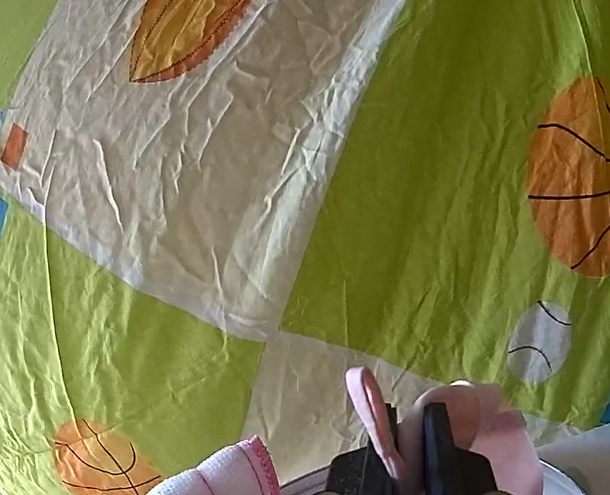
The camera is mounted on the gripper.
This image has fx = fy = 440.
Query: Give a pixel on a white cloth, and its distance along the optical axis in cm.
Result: [214, 491], 15.7 centimetres
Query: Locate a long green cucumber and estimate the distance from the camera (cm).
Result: not in this picture
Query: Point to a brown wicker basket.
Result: no brown wicker basket in view
